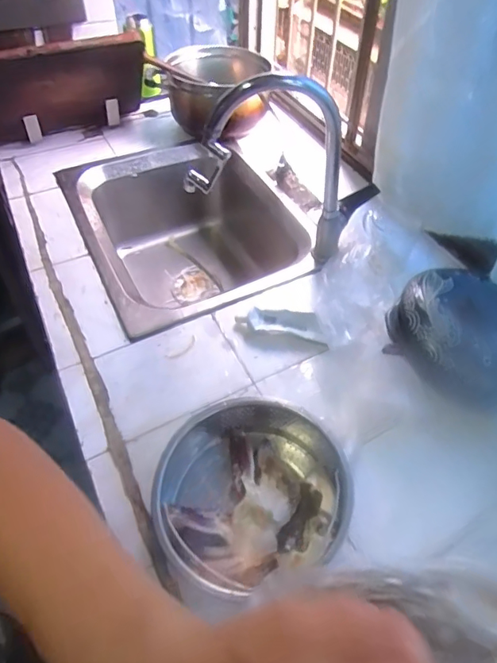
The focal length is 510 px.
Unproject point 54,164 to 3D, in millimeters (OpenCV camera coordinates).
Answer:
(-405, -356, 1056)

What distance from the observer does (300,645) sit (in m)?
0.219

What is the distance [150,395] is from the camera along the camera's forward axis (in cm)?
73.1

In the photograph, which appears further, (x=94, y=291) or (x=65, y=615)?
(x=94, y=291)

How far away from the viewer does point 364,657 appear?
0.682 ft

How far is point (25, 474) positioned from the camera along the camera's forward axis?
31.6 cm

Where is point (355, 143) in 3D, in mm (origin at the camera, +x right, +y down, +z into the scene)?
(229, -404, 1018)

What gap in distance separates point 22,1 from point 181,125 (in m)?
0.378

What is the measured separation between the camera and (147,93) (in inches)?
43.49

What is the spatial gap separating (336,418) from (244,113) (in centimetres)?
69.8

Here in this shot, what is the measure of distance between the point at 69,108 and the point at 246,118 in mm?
379

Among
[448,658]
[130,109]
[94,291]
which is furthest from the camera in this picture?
[130,109]

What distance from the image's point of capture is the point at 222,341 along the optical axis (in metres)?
0.786

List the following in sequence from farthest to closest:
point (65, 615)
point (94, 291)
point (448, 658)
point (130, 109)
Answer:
1. point (130, 109)
2. point (94, 291)
3. point (448, 658)
4. point (65, 615)

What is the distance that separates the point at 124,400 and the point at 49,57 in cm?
63.3

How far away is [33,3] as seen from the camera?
90.5 cm

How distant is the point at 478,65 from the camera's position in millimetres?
649

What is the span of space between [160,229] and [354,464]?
733 millimetres

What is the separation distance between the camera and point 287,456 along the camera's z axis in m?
0.659

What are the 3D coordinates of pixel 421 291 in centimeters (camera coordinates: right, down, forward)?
(24.5, -5.9, 69.6)

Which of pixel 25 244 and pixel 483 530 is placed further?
pixel 25 244

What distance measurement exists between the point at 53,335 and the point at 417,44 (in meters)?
0.702
